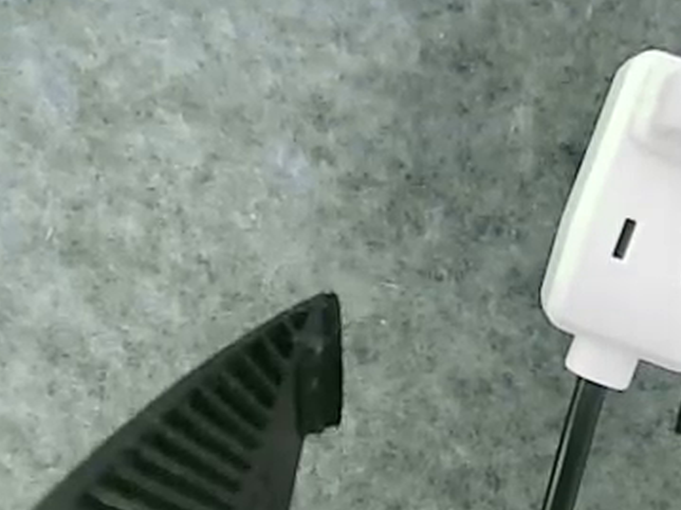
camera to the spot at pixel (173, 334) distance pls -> 0.17 m
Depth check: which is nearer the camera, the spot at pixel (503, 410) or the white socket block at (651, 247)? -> The white socket block at (651, 247)
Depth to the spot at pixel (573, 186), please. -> 0.15 m
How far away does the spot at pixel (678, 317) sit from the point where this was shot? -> 0.14 m
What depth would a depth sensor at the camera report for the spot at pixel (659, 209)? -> 0.14 m
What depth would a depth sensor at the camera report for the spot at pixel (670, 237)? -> 0.14 m
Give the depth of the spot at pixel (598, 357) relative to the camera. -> 0.15 m
